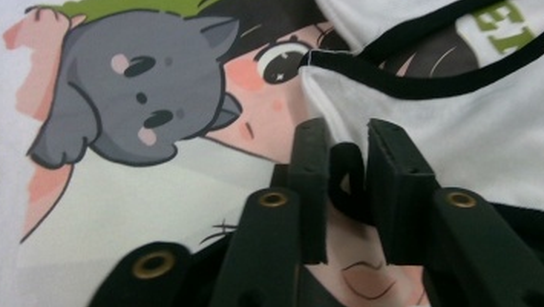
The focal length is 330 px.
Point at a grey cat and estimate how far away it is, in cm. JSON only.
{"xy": [129, 94], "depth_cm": 12.3}
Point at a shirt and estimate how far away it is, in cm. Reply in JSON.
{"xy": [344, 177], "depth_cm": 9.3}
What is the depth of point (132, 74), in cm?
12.6
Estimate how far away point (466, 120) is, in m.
0.101
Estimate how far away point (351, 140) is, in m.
0.098
